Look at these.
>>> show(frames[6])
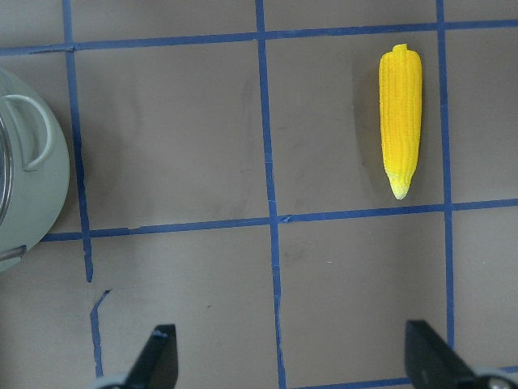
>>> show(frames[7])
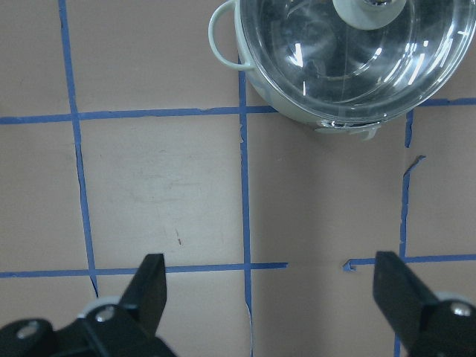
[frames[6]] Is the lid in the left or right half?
Left

